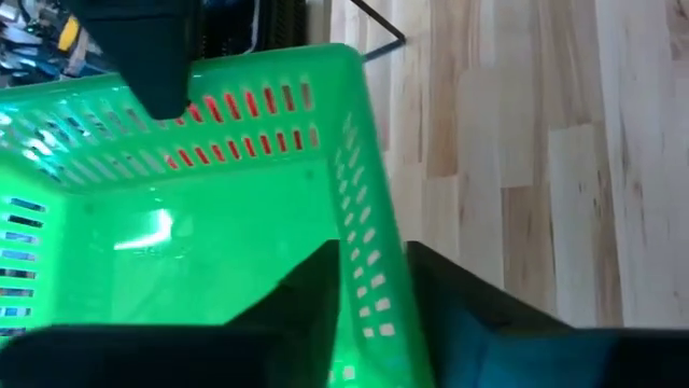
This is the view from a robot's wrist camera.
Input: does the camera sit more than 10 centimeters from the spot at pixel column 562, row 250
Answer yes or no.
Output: Yes.
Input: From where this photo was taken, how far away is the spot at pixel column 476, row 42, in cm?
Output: 38.3 centimeters.
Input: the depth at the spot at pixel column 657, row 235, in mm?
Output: 257 millimeters.
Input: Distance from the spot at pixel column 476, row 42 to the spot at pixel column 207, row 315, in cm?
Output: 38.2 centimeters.
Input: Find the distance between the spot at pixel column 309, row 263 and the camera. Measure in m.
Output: 0.086 meters.
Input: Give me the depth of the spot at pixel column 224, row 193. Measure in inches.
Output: 6.1 inches.
